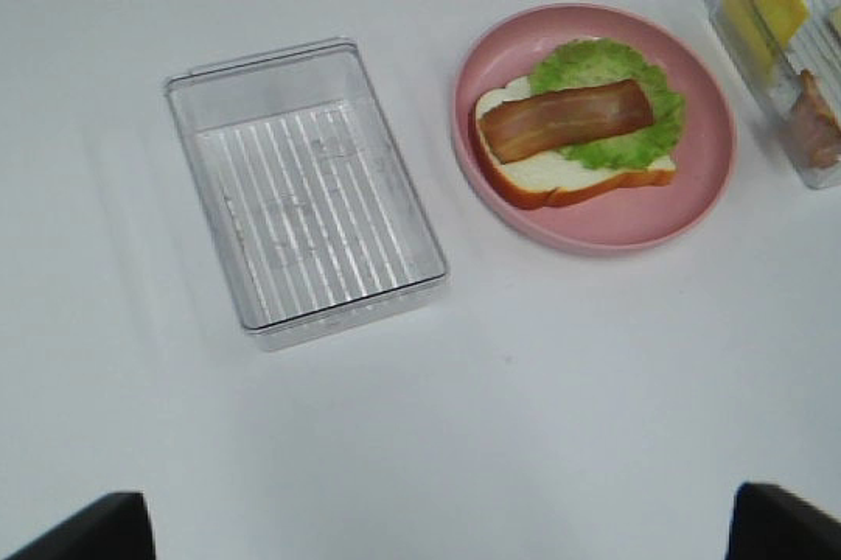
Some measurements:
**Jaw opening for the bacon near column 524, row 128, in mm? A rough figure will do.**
The real-world width of the bacon near column 524, row 128 is close to 40 millimetres.

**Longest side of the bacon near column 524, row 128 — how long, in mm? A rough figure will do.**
Judging from the image, the bacon near column 524, row 128 is about 125 millimetres long.

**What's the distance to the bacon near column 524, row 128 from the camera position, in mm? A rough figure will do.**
From the lens, the bacon near column 524, row 128 is about 538 millimetres away.

